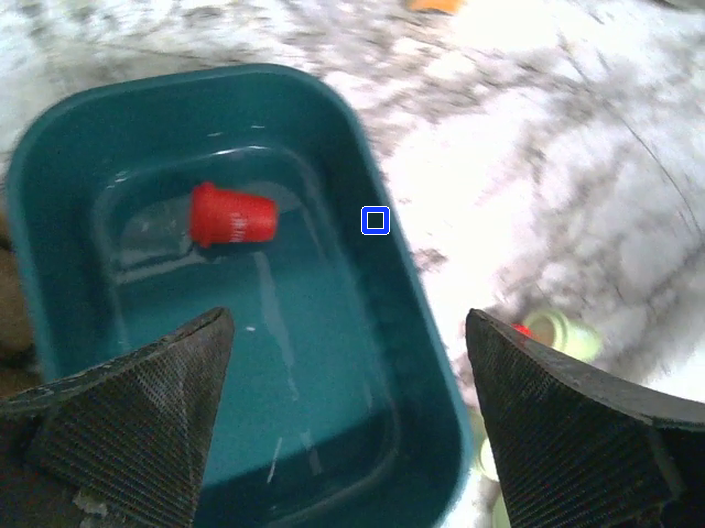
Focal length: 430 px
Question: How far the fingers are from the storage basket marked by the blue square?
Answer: 8.9 cm

